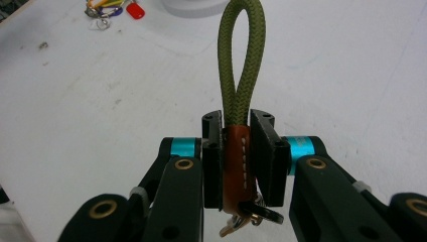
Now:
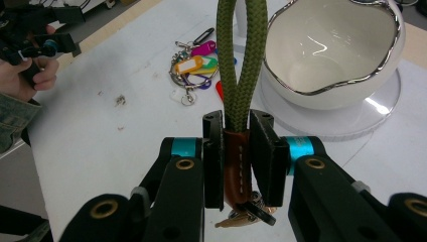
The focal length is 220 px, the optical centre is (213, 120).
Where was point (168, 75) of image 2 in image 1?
[85, 15]
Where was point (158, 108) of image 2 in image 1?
[79, 39]
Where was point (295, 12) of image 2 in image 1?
out of view
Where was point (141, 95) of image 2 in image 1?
[62, 36]
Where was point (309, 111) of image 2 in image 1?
out of view
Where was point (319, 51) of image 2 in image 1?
out of view
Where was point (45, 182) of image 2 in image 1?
out of view
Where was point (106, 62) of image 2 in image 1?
[25, 25]
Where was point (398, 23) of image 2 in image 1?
out of view
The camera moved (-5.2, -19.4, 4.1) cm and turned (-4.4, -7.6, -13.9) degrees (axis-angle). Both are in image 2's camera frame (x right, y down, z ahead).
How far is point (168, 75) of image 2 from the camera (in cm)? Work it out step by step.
Same point in image 1: (85, 15)
Lens distortion: small
With the camera's turn undone = (85, 15) rotated by (4.4, 7.6, 13.9) degrees = (146, -24)
Parallax in y = -24 - 75 = -99 px
Pixels from centre = -24 - 120 = -144 px
Depth = (focal length × move down - pixels from centre × move ahead) / parallax = (220 × (-19.4) - (-144) × 4.1) / (-99) = (-4268 - (-590.4)) / (-99) = -3677.6 / (-99) = 37.1 cm
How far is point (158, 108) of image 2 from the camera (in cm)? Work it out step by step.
Same point in image 1: (79, 39)
Lens distortion: small
With the camera's turn undone = (79, 39) rotated by (4.4, 7.6, 13.9) degrees = (136, -1)
Parallax in y = -1 - 108 = -109 px
Pixels from centre = -1 - 120 = -121 px
Depth = (focal length × move down - pixels from centre × move ahead) / parallax = (220 × (-19.4) - (-121) × 4.1) / (-109) = (-4268 - (-496.1)) / (-109) = -3771.9 / (-109) = 34.6 cm
